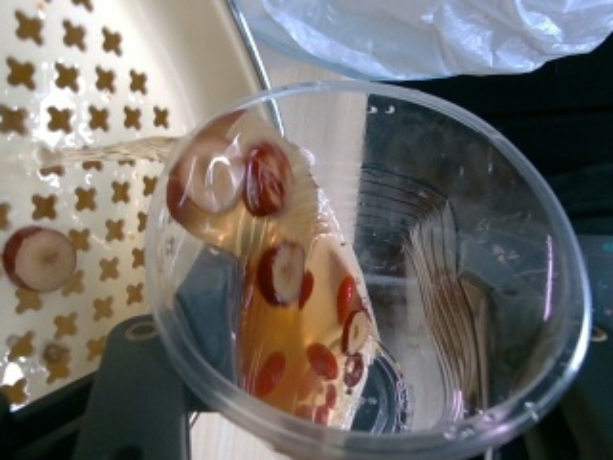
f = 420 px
the spot at pixel (112, 225) depth estimate:
118 mm
camera range to the spot at pixel (27, 303):
98 mm
farther from camera (the spot at pixel (560, 129) vs the spot at pixel (228, 92)):
the spot at pixel (560, 129)
